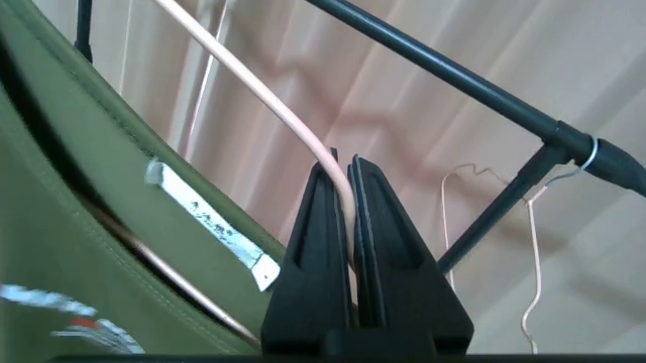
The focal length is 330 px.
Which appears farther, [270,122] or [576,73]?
[270,122]

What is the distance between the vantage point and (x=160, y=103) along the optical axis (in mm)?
698

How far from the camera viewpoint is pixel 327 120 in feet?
2.15

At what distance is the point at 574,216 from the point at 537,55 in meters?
0.29

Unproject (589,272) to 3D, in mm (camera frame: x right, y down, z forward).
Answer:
(502, 164, 606)

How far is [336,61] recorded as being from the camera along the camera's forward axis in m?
0.59

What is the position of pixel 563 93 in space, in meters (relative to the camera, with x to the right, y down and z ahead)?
(0.374, -0.140, 0.499)

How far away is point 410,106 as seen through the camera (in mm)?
584

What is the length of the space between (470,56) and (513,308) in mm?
540

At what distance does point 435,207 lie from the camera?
653 mm

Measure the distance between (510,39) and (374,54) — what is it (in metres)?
0.21

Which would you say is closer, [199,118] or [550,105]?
[550,105]

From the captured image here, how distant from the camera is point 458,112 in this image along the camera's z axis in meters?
0.55

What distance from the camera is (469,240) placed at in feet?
1.38

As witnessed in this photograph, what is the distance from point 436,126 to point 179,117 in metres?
0.55

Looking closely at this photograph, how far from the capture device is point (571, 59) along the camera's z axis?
48.1 cm

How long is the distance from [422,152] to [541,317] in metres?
0.45

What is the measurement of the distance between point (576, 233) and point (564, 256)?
2.19 inches

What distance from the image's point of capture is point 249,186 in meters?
0.81

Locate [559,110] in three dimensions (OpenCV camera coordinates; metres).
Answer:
(0.375, -0.116, 0.509)
